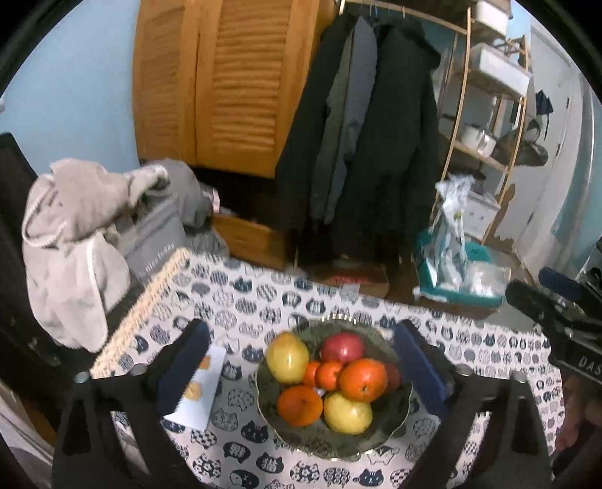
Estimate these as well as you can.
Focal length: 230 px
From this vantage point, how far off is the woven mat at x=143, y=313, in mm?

~357 millimetres

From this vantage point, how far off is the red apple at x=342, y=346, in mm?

~329 millimetres

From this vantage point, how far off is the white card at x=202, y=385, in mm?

~294 millimetres

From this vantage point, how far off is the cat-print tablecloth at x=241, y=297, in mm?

~443 millimetres

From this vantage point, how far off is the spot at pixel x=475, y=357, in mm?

~365 millimetres

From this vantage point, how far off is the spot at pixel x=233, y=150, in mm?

~711 millimetres

